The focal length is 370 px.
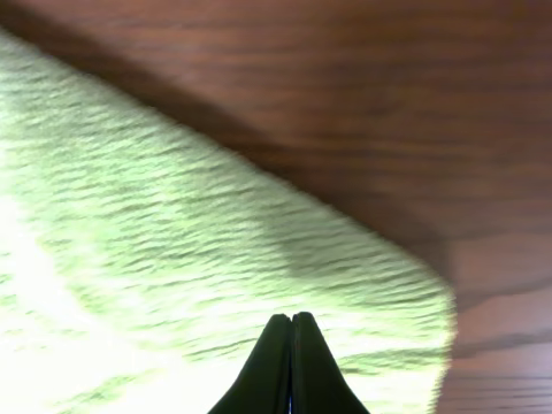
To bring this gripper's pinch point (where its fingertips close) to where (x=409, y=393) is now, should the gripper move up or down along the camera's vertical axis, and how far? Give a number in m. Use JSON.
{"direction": "down", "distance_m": 0.039}

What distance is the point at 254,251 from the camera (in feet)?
0.429

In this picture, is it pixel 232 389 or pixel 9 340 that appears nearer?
pixel 232 389

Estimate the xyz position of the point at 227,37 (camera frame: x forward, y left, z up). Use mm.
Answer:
(117, 15, 53)

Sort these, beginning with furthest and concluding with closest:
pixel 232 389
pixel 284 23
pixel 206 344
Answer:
pixel 206 344 > pixel 284 23 > pixel 232 389

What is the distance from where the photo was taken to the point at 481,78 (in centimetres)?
12.0

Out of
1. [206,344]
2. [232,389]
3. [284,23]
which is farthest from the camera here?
[206,344]

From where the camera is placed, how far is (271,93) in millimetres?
121

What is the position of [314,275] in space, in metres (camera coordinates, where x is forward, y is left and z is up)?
(0.133, -0.014, -0.024)

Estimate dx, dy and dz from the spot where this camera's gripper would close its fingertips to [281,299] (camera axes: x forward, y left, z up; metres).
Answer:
(0.039, 0.001, 0.001)

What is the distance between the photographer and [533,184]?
0.129 metres

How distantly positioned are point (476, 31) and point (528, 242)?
7.7 centimetres

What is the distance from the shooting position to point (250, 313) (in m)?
0.135

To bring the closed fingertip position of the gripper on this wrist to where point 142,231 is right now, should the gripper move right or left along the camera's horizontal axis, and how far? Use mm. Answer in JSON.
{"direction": "left", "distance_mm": 49}

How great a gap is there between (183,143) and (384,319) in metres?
0.095

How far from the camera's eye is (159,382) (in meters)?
0.142

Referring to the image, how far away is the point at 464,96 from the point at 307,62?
0.175 ft

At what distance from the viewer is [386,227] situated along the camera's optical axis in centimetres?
13.2

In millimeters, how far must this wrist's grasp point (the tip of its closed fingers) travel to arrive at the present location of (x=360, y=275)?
48

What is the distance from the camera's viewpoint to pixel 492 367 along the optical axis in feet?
0.484

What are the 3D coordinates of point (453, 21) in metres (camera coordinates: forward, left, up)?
(0.116, -0.057, 0.059)

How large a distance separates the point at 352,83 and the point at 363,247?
0.185 feet

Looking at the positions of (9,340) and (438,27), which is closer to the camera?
(438,27)

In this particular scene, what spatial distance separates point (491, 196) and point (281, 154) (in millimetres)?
76

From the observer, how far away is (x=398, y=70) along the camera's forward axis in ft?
0.391

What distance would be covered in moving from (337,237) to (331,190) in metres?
0.017
